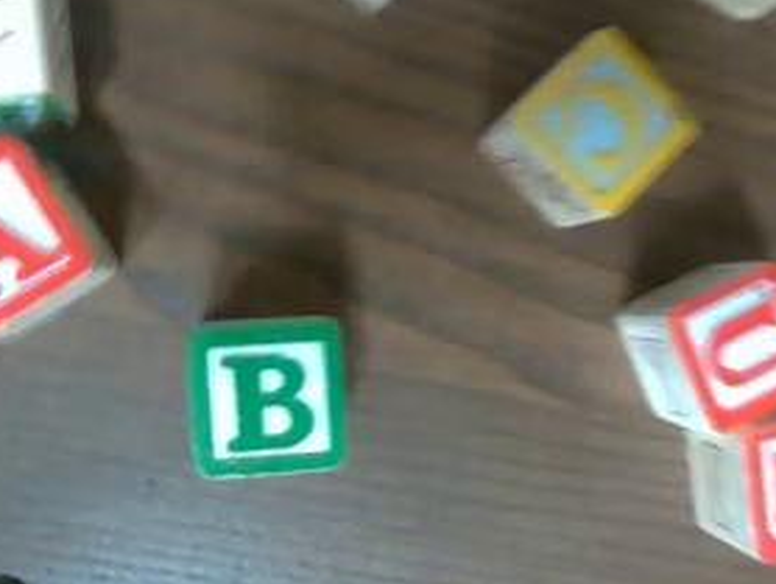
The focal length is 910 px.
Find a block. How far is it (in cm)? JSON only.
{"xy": [598, 127], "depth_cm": 19.1}
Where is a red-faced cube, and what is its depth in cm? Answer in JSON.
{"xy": [1, 252], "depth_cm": 16.9}
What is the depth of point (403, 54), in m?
0.214
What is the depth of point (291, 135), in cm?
20.9
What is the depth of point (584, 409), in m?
0.223
